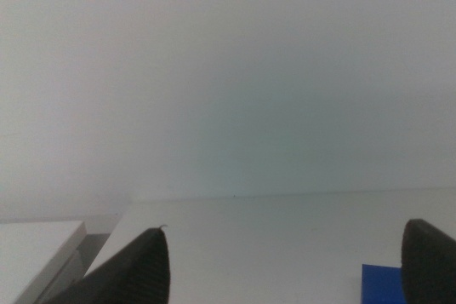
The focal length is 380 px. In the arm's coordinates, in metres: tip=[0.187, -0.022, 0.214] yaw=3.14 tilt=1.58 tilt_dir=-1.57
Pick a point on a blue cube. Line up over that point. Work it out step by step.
Blue cube: at (380, 285)
Going straight down, the gripper lands: below the image
Offset right in the image ≈ 0.098 m
Offset up in the image ≈ 0.190 m
Image right, in the arm's axes = (cos(yaw), sin(yaw)) = (cos(3.14), sin(3.14)) = (-1.000, 0.002)
Image up, in the arm's axes = (-sin(yaw), cos(yaw)) = (-0.002, -1.000)
Move = offset right * image right + offset up * image up = 0.098 * (-1.000, 0.002) + 0.190 * (-0.002, -1.000) = (-0.098, -0.190) m
New position = tip + move = (0.187, -0.022) + (-0.098, -0.190) = (0.089, -0.212) m
Length of the move = sqrt((-0.098)^2 + (-0.190)^2) = 0.214 m
Lined up before moving (within 0.02 m)? 0.214 >= 0.02, so no
